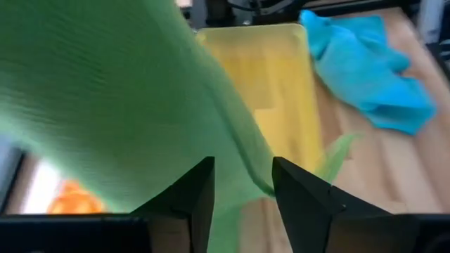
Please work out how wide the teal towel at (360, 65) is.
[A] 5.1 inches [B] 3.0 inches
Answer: A
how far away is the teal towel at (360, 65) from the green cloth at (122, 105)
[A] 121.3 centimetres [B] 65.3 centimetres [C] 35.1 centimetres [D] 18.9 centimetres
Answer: C
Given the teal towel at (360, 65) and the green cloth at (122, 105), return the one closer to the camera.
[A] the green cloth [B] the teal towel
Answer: A
